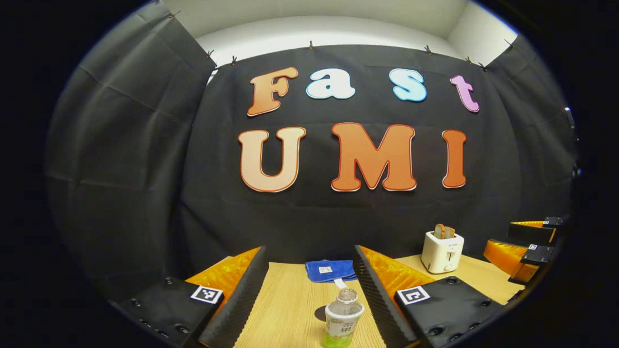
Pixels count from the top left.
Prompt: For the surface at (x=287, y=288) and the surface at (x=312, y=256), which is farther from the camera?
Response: the surface at (x=312, y=256)

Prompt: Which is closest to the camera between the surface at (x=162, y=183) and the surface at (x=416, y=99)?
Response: the surface at (x=162, y=183)

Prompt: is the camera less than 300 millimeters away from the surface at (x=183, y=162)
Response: nope

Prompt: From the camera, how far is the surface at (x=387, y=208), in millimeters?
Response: 638 millimeters

